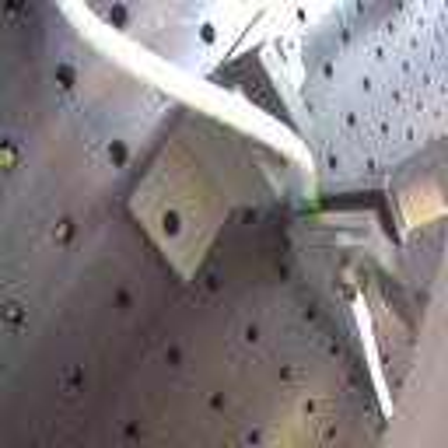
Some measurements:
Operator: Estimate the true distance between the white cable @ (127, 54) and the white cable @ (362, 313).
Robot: About 13.4 cm
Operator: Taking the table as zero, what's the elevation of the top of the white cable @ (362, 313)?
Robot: About 1.7 cm
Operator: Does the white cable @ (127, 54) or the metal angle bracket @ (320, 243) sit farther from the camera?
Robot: The metal angle bracket
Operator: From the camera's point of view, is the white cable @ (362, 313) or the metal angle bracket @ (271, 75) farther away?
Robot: The white cable
